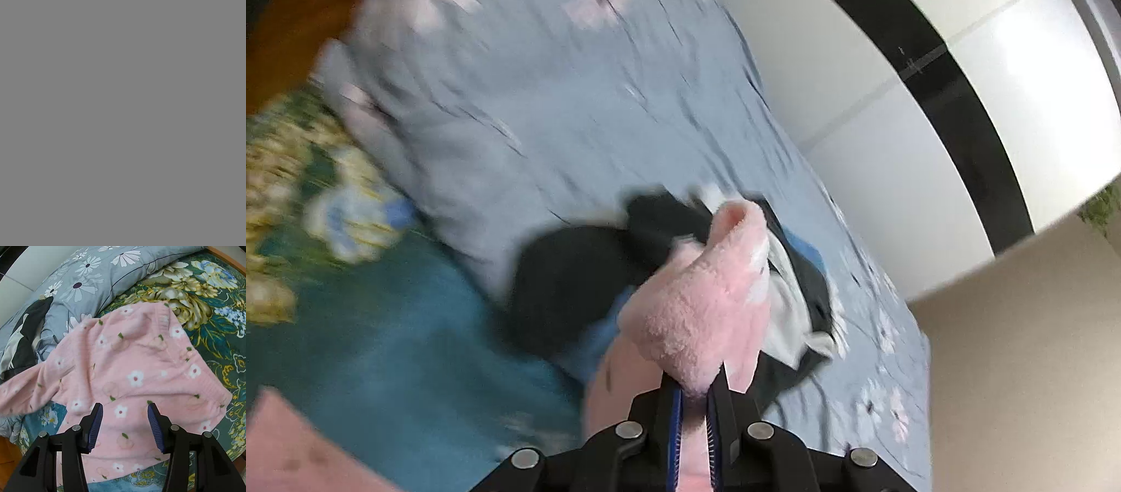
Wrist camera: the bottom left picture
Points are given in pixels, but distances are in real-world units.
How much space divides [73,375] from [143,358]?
0.193 meters

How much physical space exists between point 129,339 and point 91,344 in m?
0.100

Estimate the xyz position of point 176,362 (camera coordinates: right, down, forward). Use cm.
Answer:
(10.2, -1.3, 20.4)

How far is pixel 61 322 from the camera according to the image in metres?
0.337

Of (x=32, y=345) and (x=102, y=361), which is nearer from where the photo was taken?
(x=102, y=361)

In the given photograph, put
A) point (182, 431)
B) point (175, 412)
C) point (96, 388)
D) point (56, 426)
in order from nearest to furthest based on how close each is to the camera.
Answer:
point (182, 431), point (175, 412), point (96, 388), point (56, 426)

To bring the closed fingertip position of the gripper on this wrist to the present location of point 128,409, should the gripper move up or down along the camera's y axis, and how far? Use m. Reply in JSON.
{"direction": "down", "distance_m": 0.044}

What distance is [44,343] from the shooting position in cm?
33.3

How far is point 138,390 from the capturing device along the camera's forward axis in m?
0.227

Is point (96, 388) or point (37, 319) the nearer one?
point (96, 388)

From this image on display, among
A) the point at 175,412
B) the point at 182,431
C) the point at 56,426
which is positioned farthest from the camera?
the point at 56,426

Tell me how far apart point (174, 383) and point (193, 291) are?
0.266 meters

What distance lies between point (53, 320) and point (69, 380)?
24.8 centimetres

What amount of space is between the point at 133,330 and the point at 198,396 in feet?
0.617

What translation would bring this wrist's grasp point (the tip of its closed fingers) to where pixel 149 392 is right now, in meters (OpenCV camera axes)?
(0.049, 0.001, 0.092)

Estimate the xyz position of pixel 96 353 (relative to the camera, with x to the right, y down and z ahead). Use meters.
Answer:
(-0.065, -0.039, 0.284)

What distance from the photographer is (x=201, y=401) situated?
178mm

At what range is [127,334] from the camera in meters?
0.244

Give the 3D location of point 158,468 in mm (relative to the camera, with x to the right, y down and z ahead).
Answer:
(87, 242, 200)

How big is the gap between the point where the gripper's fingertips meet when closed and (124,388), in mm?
113

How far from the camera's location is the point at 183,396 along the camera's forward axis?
0.198 metres

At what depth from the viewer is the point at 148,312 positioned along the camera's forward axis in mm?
222

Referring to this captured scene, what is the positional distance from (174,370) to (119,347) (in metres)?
0.129

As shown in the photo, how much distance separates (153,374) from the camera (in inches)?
8.57

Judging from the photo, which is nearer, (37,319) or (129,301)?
(129,301)

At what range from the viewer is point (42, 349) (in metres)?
0.352

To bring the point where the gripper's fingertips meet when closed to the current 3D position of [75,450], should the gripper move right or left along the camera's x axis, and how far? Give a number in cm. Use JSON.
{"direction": "left", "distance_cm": 3.1}
